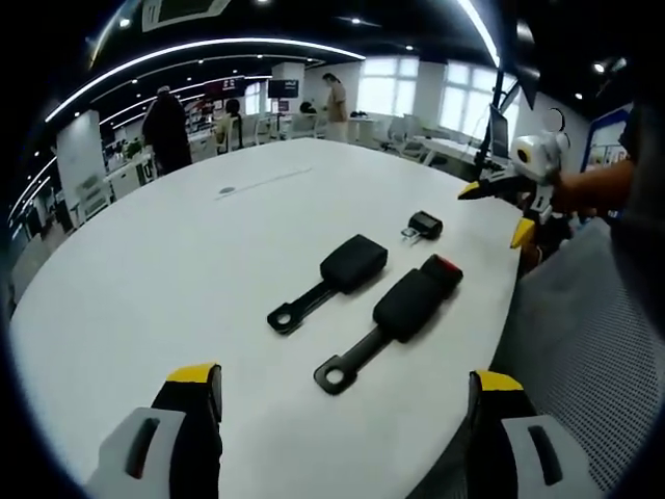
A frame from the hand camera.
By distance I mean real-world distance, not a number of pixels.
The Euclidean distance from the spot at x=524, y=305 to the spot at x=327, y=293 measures 28.4 centimetres.
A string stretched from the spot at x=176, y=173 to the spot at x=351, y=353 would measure 86.5 centimetres.
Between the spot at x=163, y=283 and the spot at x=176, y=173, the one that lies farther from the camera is the spot at x=176, y=173.
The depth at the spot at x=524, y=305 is 23.7 centimetres.
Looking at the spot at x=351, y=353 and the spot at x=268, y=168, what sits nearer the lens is the spot at x=351, y=353.
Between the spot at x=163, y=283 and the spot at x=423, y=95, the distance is 468.7 centimetres.
